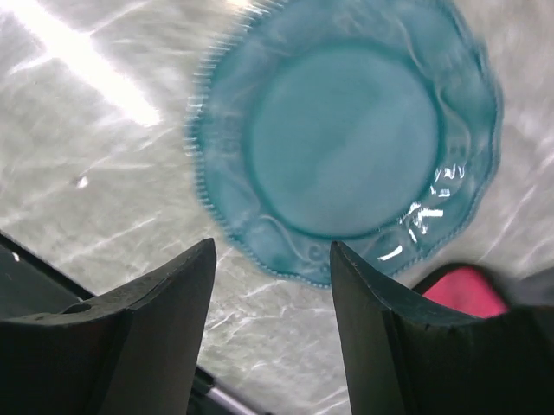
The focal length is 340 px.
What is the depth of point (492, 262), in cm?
27.6
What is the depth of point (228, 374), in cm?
30.3
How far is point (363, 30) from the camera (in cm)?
21.8
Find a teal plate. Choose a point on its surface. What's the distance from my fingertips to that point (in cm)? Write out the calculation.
Where the fingertips would meet: pixel (271, 247), depth ≈ 14.9 cm
Teal plate: pixel (344, 120), depth ≈ 23.8 cm
Ahead = object depth - fingertip depth = 23.8 - 14.9 = 8.9 cm
Right of the fingertips ≈ 4.8 cm
Down from the fingertips ≈ -7.8 cm
Total distance = sqrt(ahead^2 + right^2 + down^2) = sqrt(8.9^2 + 4.8^2 + (-7.8)^2) = 12.8 cm
